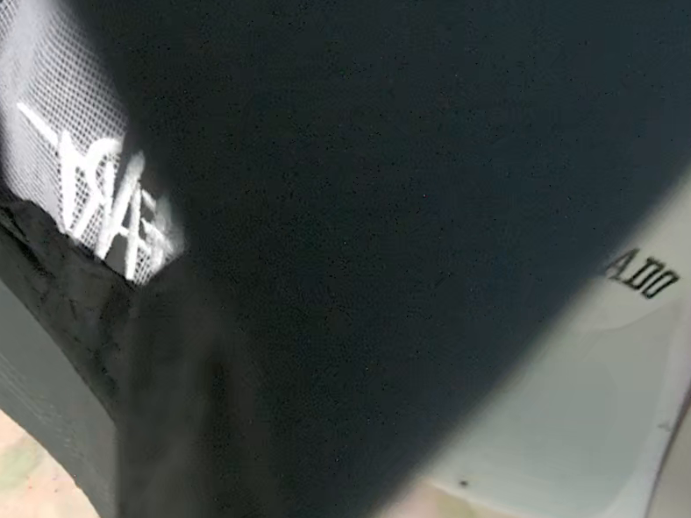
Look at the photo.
distance from camera to the spot at (677, 242)? I need it in cm. Leave out the unit.
27.3
Compare the depth of the spot at (649, 466) and the spot at (68, 505). Which is farther?
spot at (649, 466)
Which is the far one, the spot at (503, 477) or the spot at (664, 450)?
spot at (664, 450)
Looking at this photo, what's the depth of the spot at (605, 418)? I need it in cm. Leave out the unit.
32.6
